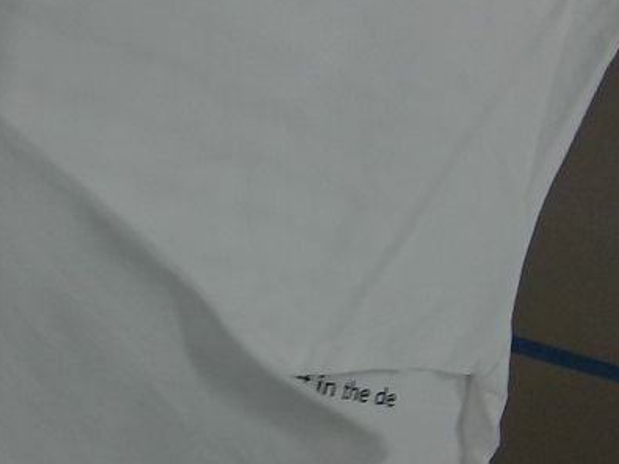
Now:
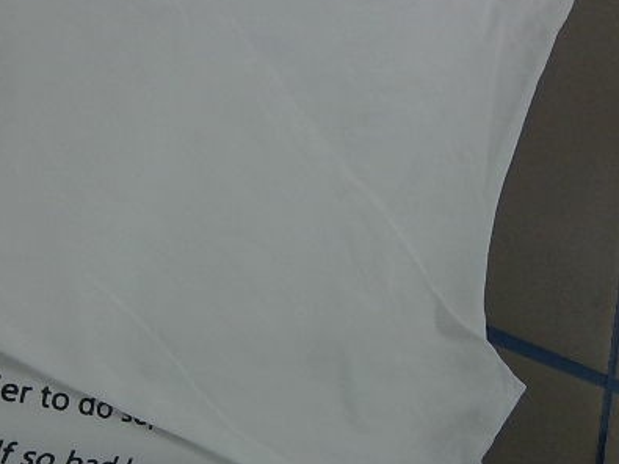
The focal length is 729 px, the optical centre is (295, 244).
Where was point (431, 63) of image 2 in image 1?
[477, 54]
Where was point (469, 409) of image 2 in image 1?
[484, 429]
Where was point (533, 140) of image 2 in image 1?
[597, 129]
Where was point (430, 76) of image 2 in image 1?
[474, 69]
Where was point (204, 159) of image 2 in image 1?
[194, 190]
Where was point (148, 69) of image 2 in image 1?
[130, 98]
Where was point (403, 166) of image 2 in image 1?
[431, 176]
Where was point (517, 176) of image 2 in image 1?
[573, 172]
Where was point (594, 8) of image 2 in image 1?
out of view
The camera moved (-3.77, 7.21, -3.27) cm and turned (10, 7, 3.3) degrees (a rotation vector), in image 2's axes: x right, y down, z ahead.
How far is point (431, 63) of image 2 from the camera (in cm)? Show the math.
In image 1: (477, 54)
Lens distortion: small
Without the rotation = (477, 54) rotated by (-10, -7, -3.3) degrees = (374, 181)
Parallax in y = 181 - 63 = 118 px
Pixels from centre = 181 - 244 = -63 px
Depth = (focal length * move down - pixels from centre * move ahead) / parallax = (729 * 7.21 - (-63) * (-3.27)) / 118 = (5256.09 - 206.01) / 118 = 5050.08 / 118 = 42.8 cm
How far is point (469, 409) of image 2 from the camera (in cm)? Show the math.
In image 1: (484, 429)
Lens distortion: small
Without the rotation = (484, 429) rotated by (-10, -7, -3.3) degrees = (414, 556)
Parallax in y = 556 - 409 = 147 px
Pixels from centre = 556 - 244 = 312 px
Depth = (focal length * move down - pixels from centre * move ahead) / parallax = (729 * 7.21 - 312 * (-3.27)) / 147 = (5256.09 - (-1020.24)) / 147 = 6276.33 / 147 = 42.7 cm
